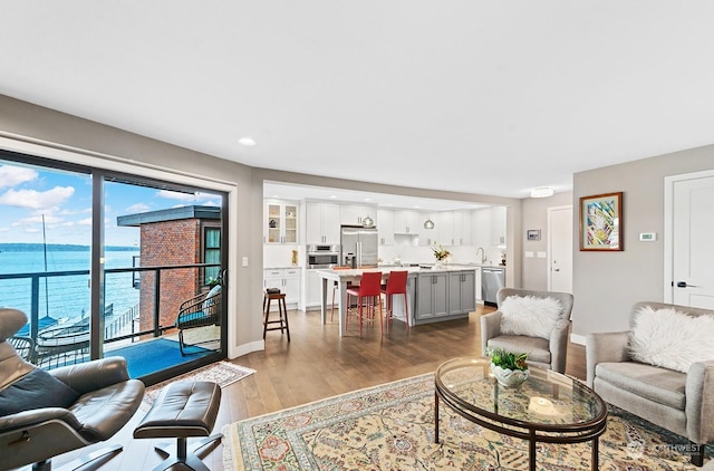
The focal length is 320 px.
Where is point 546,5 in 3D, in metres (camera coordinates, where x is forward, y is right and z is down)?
(1.33, 0.80, -0.97)

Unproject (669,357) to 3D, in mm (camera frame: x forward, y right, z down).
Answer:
(2379, 2354, 919)

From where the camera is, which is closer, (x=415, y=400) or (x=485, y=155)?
(x=415, y=400)

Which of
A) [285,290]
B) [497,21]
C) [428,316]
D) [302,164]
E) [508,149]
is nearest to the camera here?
[497,21]

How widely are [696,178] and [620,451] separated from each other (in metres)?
3.11

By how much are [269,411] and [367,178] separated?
336cm

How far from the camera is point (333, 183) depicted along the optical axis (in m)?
4.78

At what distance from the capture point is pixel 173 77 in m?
1.94

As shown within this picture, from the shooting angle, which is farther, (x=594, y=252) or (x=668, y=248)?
(x=594, y=252)

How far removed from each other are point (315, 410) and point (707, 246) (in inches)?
170

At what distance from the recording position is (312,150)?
11.3 feet

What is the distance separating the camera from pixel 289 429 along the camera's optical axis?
7.66 feet

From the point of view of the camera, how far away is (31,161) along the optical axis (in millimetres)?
2307

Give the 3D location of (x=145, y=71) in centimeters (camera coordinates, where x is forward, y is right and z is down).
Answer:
(187, -125, -97)

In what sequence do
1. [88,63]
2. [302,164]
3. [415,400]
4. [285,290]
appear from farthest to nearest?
[285,290]
[302,164]
[415,400]
[88,63]

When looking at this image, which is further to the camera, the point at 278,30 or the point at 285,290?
the point at 285,290

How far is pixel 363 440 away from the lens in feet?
7.20

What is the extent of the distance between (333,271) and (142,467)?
3721 mm

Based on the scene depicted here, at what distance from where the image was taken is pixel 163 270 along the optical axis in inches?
140

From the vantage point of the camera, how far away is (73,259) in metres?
2.70

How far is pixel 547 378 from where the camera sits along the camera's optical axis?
228 cm

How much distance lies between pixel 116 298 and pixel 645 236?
5913mm

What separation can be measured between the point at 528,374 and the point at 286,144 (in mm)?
2900
